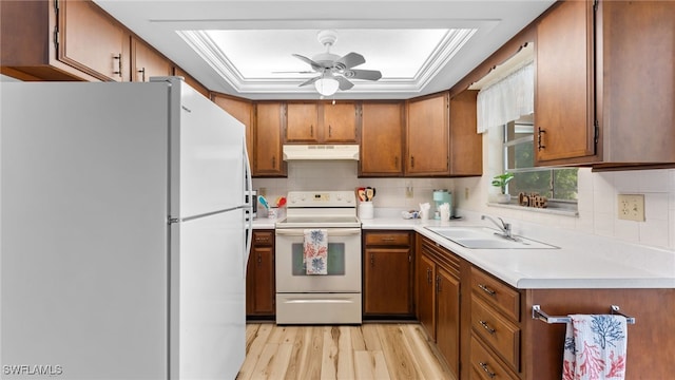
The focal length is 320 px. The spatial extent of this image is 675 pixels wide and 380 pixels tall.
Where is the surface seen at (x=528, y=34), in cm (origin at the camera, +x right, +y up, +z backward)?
(109, 88, -181)

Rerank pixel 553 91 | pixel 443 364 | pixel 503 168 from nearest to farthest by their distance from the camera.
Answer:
pixel 553 91, pixel 443 364, pixel 503 168

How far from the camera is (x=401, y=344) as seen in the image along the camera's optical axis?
2.56 meters

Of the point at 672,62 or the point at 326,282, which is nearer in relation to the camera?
the point at 672,62

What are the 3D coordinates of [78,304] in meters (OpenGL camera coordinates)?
(-0.98, -0.43, -1.20)

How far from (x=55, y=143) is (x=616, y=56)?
2.21m

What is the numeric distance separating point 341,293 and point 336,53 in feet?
6.92

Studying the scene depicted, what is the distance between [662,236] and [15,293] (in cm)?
258

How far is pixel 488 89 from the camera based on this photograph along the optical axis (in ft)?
8.91

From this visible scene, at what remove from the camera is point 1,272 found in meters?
1.18

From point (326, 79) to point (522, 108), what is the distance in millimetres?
1394

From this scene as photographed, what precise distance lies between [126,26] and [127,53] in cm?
14

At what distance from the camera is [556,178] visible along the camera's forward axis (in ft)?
7.01

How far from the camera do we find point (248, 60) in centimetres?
285

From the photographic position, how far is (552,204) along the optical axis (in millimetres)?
2170

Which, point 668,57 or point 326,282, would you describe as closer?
point 668,57

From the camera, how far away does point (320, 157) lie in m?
3.25

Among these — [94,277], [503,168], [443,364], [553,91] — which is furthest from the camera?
[503,168]

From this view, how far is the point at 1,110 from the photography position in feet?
3.84

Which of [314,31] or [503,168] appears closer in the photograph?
[314,31]

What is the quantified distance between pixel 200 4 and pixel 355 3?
79 centimetres

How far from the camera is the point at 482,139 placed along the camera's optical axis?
9.87 ft

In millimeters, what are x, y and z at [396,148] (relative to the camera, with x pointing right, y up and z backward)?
(609, 434, -3326)
